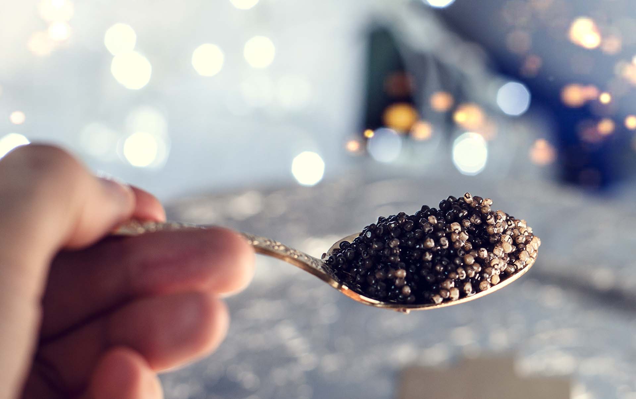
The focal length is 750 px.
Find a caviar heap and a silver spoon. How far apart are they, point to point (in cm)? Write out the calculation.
Caviar heap: pixel (435, 253), depth ≈ 16.6 cm
Silver spoon: pixel (317, 266), depth ≈ 17.4 cm
Offset in the image plane ≈ 2.6 cm
Depth offset = 17.4 - 16.6 = 0.8 cm
Straight-line distance = √(offset in the image plane² + depth offset²) = √(2.6² + 0.8²) = 2.7 cm
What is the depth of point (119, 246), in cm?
15.6
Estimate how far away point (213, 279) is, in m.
0.15
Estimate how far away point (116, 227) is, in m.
0.15
